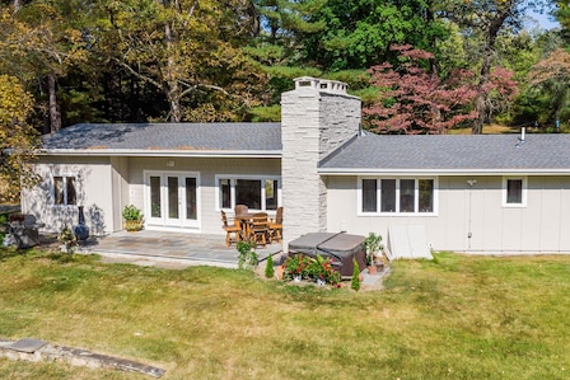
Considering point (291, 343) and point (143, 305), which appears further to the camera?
point (143, 305)

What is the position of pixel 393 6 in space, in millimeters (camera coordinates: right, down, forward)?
(5384, -9051, 24309)

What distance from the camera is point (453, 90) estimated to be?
2411 centimetres

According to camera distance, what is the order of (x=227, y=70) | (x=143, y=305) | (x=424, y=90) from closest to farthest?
(x=143, y=305) → (x=424, y=90) → (x=227, y=70)

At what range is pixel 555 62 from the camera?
23.7m

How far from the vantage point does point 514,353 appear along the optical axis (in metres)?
7.99

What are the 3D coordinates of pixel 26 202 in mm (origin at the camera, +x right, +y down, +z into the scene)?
(-8835, 431, 17547)

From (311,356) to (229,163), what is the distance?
8.47 m

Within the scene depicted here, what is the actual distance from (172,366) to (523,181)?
10010 millimetres

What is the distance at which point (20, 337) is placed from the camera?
31.4 ft

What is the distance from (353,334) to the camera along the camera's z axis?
8.83 meters

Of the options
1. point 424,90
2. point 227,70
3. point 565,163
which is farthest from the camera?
point 227,70

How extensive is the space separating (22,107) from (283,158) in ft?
22.5

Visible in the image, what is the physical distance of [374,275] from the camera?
1183 cm

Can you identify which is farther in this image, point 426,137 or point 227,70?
point 227,70

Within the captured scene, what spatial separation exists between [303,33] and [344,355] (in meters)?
21.3

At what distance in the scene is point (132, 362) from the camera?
27.2 ft

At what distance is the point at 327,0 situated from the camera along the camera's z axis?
24.6m

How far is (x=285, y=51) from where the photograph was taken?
26601mm

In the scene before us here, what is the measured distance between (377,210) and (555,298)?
5.04m

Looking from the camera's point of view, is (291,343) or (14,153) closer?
(291,343)

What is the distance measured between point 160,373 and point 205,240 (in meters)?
7.39

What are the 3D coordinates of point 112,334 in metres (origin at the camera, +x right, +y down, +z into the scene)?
(-3.18, 2.68, 9.43)
